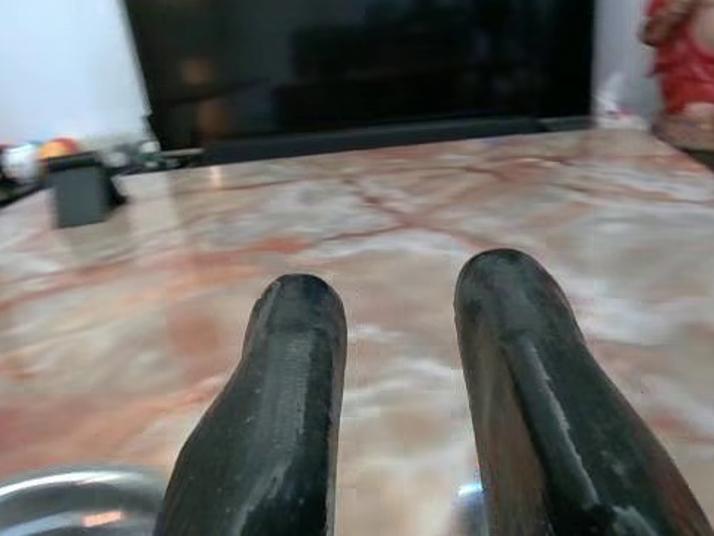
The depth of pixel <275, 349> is 8 cm.
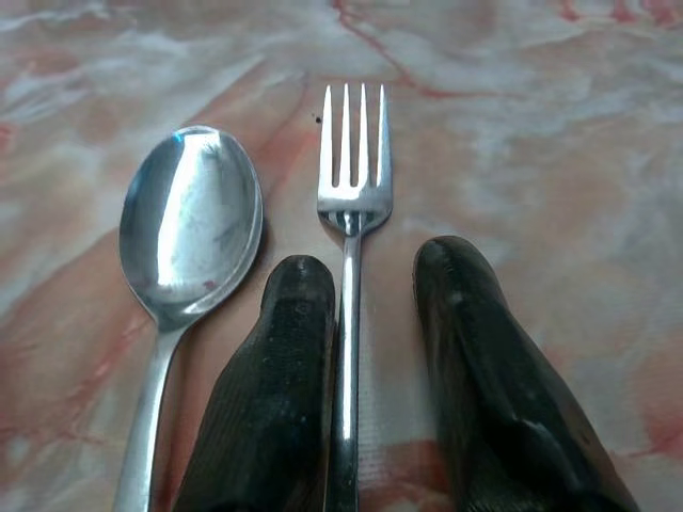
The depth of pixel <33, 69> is 19 cm.
